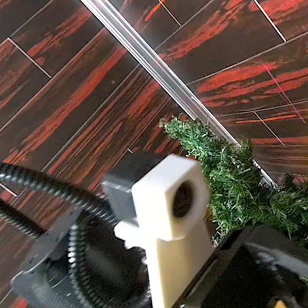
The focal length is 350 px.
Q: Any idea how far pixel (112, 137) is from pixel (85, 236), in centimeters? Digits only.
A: 68.7
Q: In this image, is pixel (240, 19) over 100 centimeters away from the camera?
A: Nope
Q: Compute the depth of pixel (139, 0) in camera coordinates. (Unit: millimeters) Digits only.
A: 758
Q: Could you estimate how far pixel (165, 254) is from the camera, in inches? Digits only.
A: 7.9
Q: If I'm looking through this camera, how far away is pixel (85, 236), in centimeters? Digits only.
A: 24.8
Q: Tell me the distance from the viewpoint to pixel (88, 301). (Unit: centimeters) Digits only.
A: 24.9
